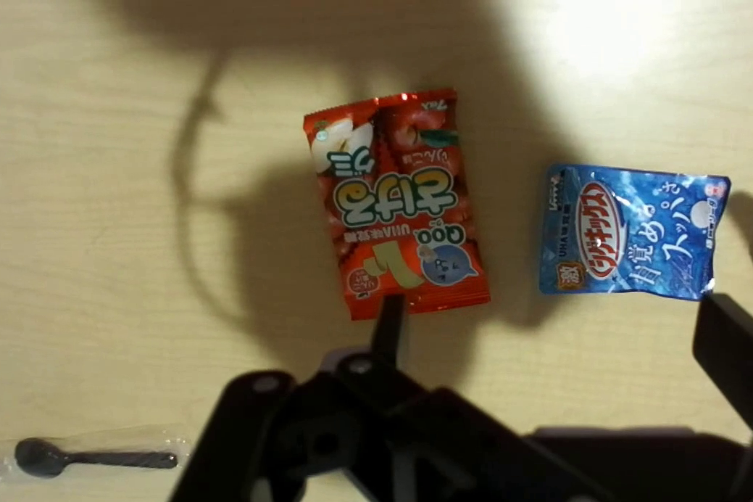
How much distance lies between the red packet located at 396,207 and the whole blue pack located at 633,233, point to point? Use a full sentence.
The real-world distance between the red packet located at 396,207 and the whole blue pack located at 633,233 is approximately 15.8cm.
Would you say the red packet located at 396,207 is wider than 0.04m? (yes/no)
Yes
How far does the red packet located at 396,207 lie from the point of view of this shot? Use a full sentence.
Along the camera's viewing axis, the red packet located at 396,207 is 34.5cm out.
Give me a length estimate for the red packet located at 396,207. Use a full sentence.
Lengthwise, the red packet located at 396,207 comes in at around 14.5cm.
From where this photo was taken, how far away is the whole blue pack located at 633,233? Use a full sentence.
Relative to the camera, the whole blue pack located at 633,233 sits at a depth of 35.4cm.
